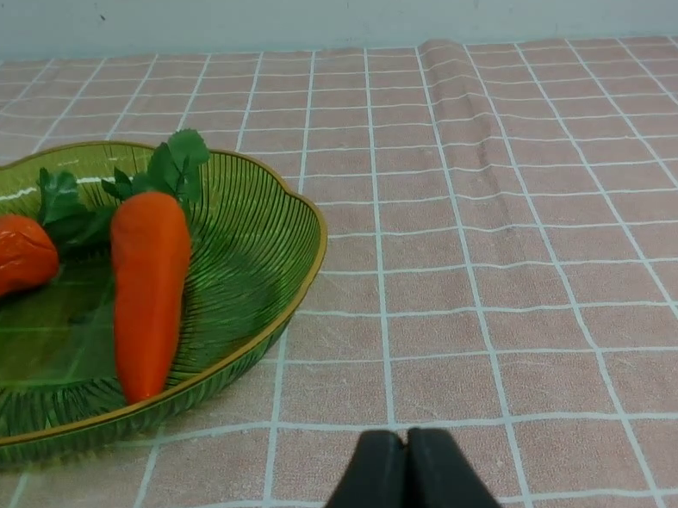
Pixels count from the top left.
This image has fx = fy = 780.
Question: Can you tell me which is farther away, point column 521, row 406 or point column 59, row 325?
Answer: point column 59, row 325

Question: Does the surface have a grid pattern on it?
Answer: Yes, pale lines form a grid across the surface.

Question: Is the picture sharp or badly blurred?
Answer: Mostly sharp

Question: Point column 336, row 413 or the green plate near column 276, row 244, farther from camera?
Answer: the green plate near column 276, row 244

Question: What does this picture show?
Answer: A green dish with a gold-coloured rim holds an orange carrot-shaped item, green leaves and another red-orange item, on a pinkish surface with a pale grid, with dark gripper tips at the bottom edge.

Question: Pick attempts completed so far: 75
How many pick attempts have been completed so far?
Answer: 75 attempts

